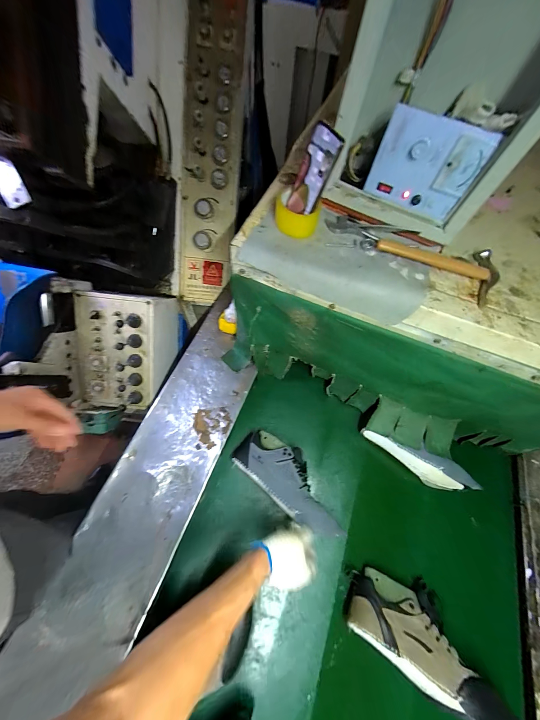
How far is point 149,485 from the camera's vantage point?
2.079 feet

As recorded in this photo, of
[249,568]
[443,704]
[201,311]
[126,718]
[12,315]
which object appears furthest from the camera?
[201,311]

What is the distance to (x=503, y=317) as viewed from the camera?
474 mm

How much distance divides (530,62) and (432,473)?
0.811 metres

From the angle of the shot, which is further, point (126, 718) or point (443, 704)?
point (443, 704)

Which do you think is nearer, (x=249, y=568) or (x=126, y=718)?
(x=126, y=718)

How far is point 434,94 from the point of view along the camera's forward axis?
46.3 centimetres

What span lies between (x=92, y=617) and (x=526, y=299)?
1060mm

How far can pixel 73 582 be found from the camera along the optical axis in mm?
545

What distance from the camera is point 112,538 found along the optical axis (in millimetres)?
585

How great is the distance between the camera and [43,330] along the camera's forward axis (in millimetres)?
756

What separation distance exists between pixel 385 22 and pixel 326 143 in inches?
5.90

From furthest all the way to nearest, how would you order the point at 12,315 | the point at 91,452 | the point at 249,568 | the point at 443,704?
the point at 91,452 → the point at 12,315 → the point at 443,704 → the point at 249,568

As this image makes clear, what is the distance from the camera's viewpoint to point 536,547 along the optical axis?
60.6 centimetres

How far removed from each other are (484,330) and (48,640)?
3.293 ft

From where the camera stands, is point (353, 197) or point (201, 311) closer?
point (353, 197)

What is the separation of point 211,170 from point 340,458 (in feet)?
3.320

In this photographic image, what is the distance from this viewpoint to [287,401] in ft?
2.589

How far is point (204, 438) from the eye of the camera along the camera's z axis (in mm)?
682

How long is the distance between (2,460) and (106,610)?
1237 mm

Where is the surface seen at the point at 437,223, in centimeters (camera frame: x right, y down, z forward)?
(33.5, -27.4, 51.7)

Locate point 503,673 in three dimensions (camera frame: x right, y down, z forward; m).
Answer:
(0.488, 0.655, 0.539)

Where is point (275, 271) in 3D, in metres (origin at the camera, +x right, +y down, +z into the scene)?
(0.011, -0.182, 0.531)
